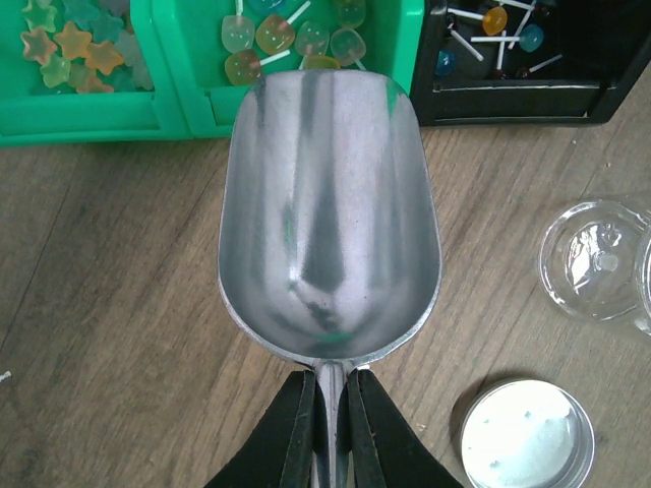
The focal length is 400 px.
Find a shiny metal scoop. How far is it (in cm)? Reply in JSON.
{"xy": [331, 248], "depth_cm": 10.9}
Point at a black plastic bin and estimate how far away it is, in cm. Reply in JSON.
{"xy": [602, 36], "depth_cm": 21.7}
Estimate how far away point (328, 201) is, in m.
0.114
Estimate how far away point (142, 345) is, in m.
0.260
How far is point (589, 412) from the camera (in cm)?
26.8
